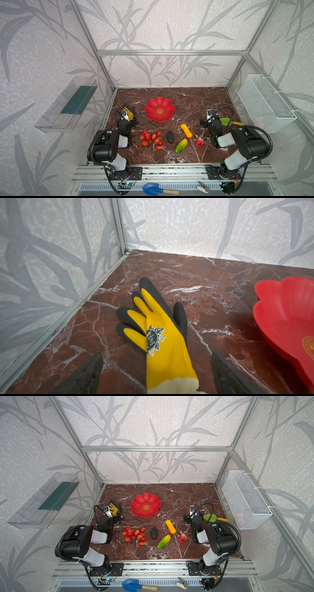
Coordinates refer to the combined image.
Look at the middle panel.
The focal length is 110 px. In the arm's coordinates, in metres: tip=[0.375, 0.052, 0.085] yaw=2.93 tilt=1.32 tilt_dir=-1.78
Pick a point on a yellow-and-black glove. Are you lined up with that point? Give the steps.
Yellow-and-black glove: pixel (162, 333)
Spot straight below the gripper: (155, 375)
Gap right in the image ≈ 0.010 m
Gap up in the image ≈ 0.042 m
Image right, in the arm's axes = (cos(yaw), sin(yaw)) = (cos(2.93), sin(2.93)) = (-0.978, 0.210)
Image up, in the arm's axes = (-sin(yaw), cos(yaw)) = (-0.210, -0.978)
Move = gap right × image right + gap up × image up = 0.010 × (-0.978, 0.210) + 0.042 × (-0.210, -0.978) = (-0.019, -0.039) m
Target = tip + move = (0.375, 0.052) + (-0.019, -0.039) = (0.356, 0.013) m
Length of the move = √((-0.019)² + (-0.039)²) = 0.043 m
Lined up (within 0.02 m)? 0.043 ≥ 0.02, so no
